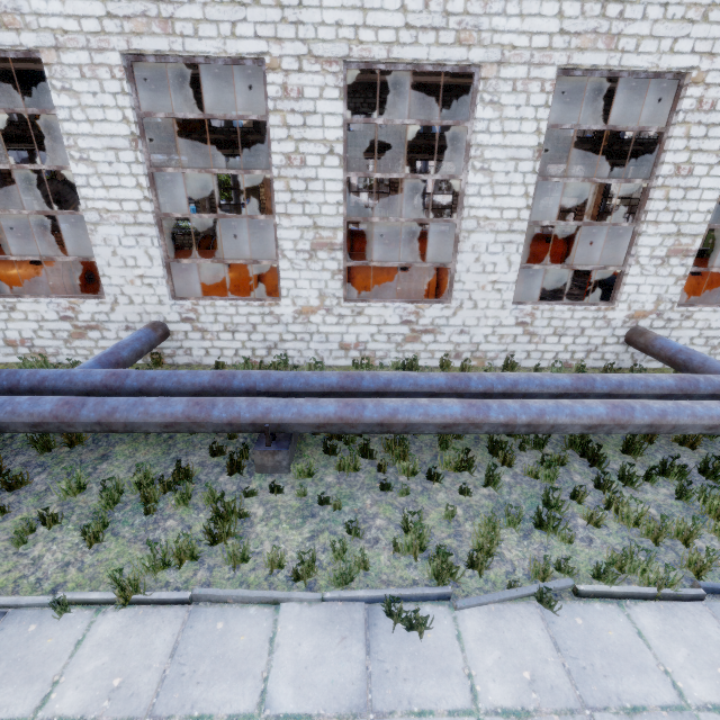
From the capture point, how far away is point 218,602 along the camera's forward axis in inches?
164

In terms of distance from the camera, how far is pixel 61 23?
708 cm

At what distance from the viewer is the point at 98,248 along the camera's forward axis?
879 cm

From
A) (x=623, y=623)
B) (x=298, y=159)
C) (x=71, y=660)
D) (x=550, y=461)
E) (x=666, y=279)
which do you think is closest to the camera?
(x=71, y=660)

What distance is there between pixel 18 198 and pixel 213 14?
27.4m

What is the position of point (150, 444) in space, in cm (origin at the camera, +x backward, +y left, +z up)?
(-678, 395, -160)

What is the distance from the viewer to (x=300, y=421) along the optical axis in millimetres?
5691

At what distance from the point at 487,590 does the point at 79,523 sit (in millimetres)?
5611

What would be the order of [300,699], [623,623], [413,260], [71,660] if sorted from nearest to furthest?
1. [300,699]
2. [71,660]
3. [623,623]
4. [413,260]

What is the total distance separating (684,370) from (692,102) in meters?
5.88

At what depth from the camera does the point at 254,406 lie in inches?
225

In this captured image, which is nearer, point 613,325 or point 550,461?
point 550,461

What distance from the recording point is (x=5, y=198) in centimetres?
2428

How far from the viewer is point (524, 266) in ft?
30.7

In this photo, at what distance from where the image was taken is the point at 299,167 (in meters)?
8.19

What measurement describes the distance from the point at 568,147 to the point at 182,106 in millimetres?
24875

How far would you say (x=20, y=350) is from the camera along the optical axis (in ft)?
32.2

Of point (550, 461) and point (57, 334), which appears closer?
point (550, 461)

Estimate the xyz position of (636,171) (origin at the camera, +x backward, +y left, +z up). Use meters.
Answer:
(-37.31, -28.63, 19.53)

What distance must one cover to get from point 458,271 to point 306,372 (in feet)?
16.3

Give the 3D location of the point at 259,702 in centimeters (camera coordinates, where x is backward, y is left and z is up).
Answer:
(-335, 94, -318)

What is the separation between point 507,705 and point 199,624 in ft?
10.5

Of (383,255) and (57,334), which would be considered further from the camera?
(383,255)
